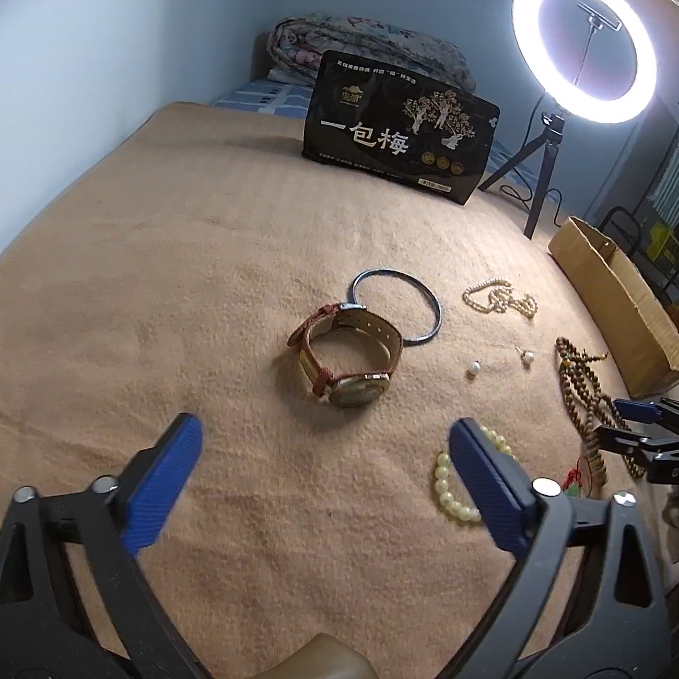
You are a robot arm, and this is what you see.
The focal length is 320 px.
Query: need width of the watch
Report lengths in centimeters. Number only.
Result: 5.7
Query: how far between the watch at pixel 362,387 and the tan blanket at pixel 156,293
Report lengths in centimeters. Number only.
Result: 13.8
